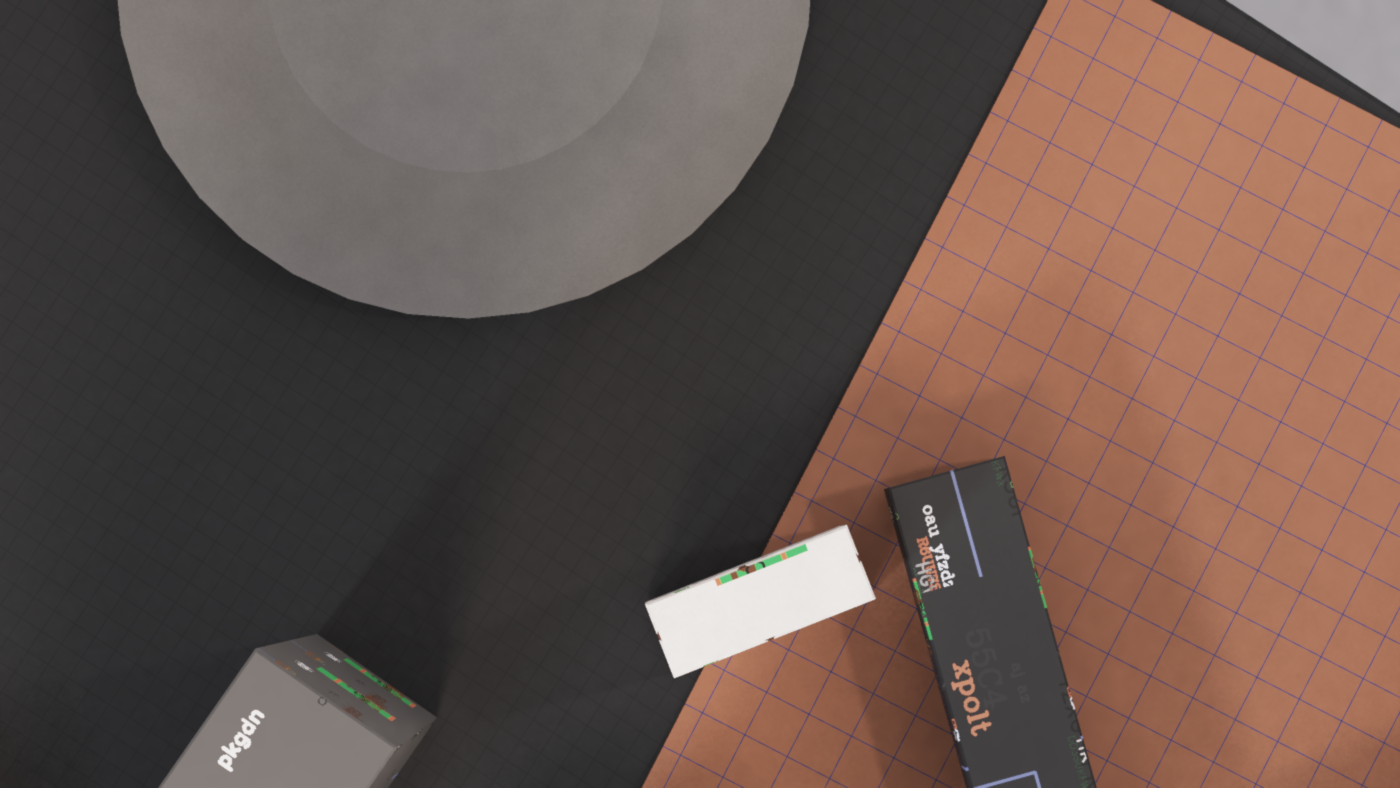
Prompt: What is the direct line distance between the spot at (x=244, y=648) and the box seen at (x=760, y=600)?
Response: around 0.20 m

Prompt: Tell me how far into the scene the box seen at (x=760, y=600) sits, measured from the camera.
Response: around 1.81 m

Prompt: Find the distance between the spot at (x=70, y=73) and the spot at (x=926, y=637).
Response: around 0.36 m

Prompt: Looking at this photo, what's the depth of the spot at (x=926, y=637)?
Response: around 1.87 m

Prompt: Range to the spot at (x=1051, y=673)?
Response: around 1.85 m

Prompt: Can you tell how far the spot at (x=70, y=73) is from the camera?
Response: around 1.89 m

